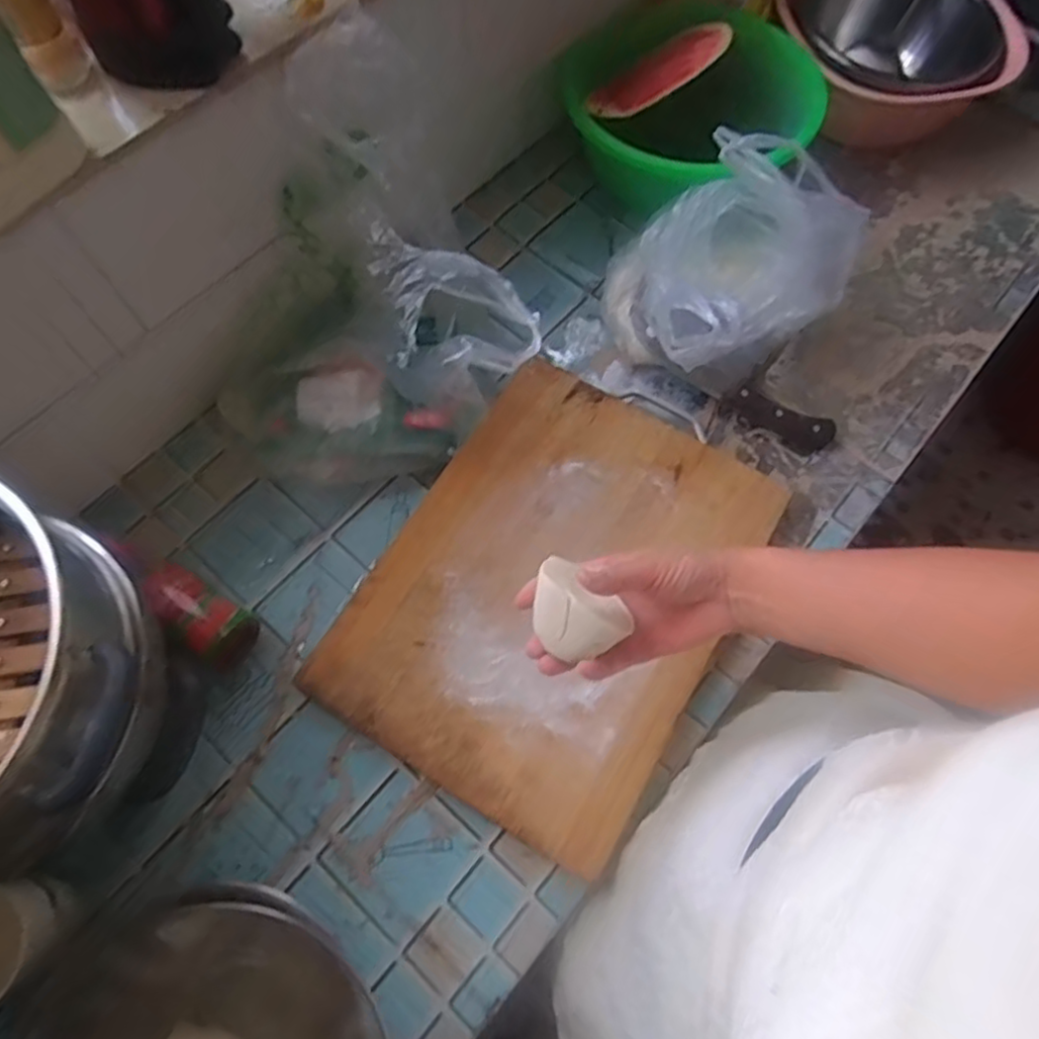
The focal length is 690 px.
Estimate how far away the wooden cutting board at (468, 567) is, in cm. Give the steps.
Edges: (668, 423), (434, 784)
Real size ≈ 39.6 cm
Size in pixels = √((668 − 434)² + (784 − 423)²) = 430 px
Depth = focal length × real size / size in pixels = 690 × 39.6 / 430 = 63.5 cm
